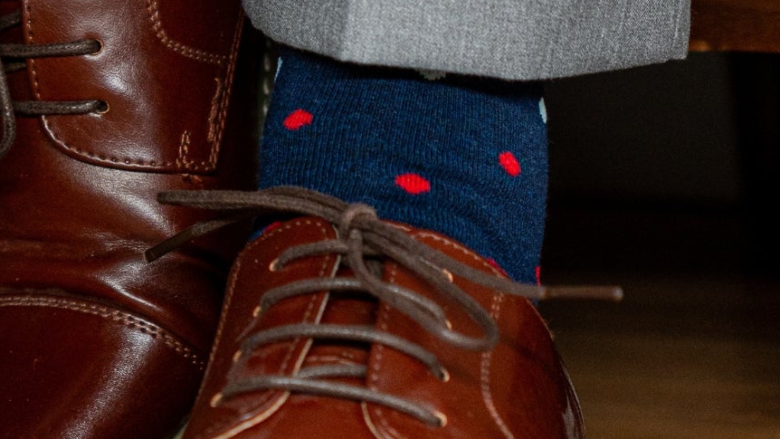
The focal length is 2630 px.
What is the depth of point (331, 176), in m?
0.60
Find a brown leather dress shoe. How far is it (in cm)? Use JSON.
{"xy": [63, 213], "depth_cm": 65.3}
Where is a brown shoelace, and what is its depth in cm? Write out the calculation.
Location: (365, 283)
Opposite edges: (153, 247), (616, 300)
Size in the image = sqrt((616 - 153)^2 + (300 - 247)^2) = 466 px
True size ≈ 10.1 cm
Depth = focal length * true size / size in the image = 2630 * 10.1 / 466 = 57.0 cm
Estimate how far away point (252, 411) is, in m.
0.56
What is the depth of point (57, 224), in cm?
65.3
